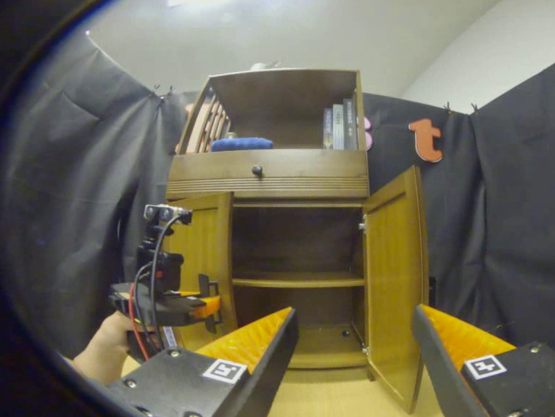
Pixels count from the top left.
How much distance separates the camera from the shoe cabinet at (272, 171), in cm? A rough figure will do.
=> 60 cm.
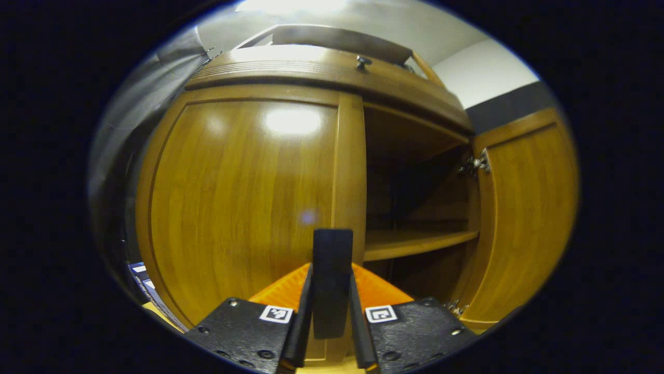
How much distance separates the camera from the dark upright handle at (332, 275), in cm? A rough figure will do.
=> 11 cm.
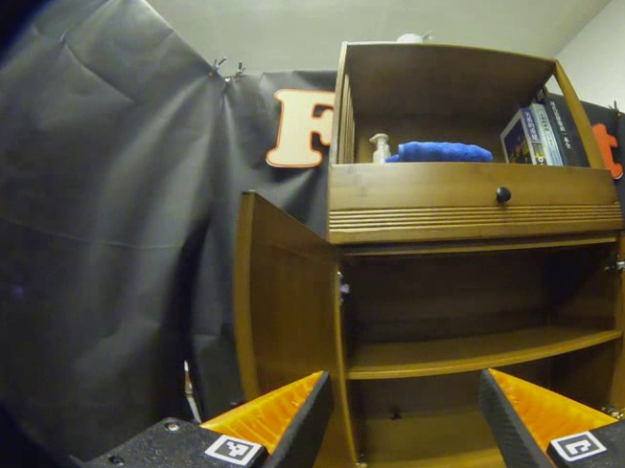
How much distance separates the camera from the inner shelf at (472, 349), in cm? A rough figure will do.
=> 49 cm.
